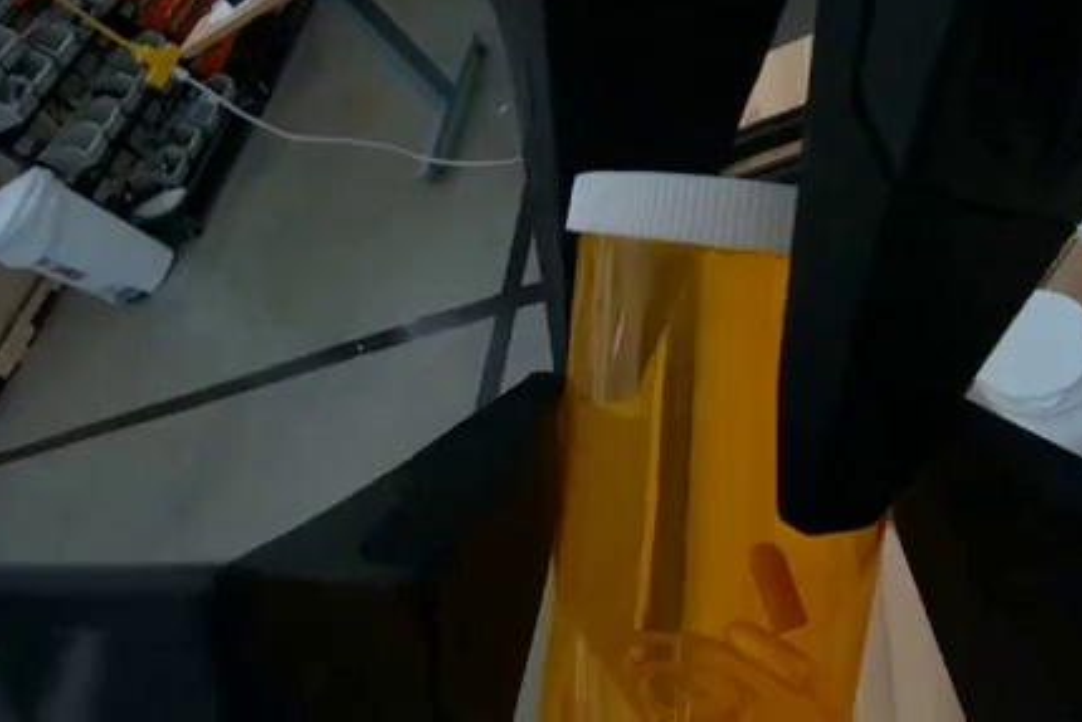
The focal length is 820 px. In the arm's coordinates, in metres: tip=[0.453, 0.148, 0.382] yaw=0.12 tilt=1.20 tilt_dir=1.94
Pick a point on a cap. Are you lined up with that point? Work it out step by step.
Cap: pixel (668, 207)
Where the gripper would land if lowered vertically: (735, 418)
Error right in the image ≈ 0.012 m, after correcting for the viewing angle (in raw pixels, the point is left of the landing spot)
Error up in the image ≈ 0.000 m
Image right, in the arm's axes = (cos(yaw), sin(yaw)) = (cos(0.12), sin(0.12)) = (0.993, 0.120)
Image up, in the arm's axes = (-sin(yaw), cos(yaw)) = (-0.120, 0.993)
Move = error right * image right + error up * image up = 0.012 * (0.993, 0.120) + 0.000 * (-0.120, 0.993) = (0.012, 0.001) m
Target = tip + move = (0.453, 0.148) + (0.012, 0.001) = (0.465, 0.149) m
Length of the move = sqrt(0.012^2 + 0.001^2) = 0.012 m
Lined up (within 0.02 m)? 0.012 < 0.02, so yes
